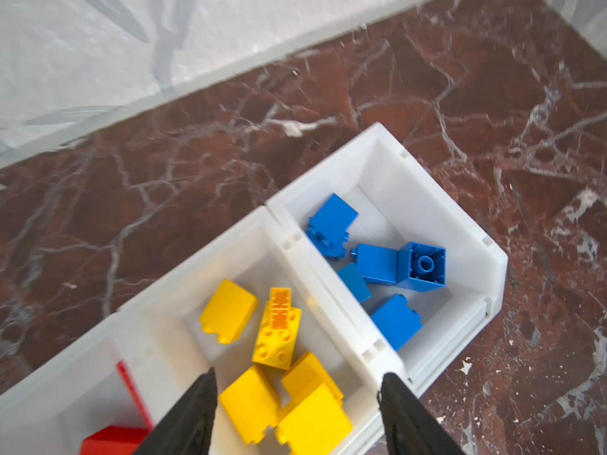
[request] Always grabbing the leftmost remaining item in view, which of the yellow legos at (229, 310) or the blue legos at (421, 267) gets picked second?
[reply] The blue legos.
[request] Measured horizontally, which is nearer the left border of the photo: the blue legos at (421, 267) or the yellow legos at (229, 310)?
[reply] The yellow legos.
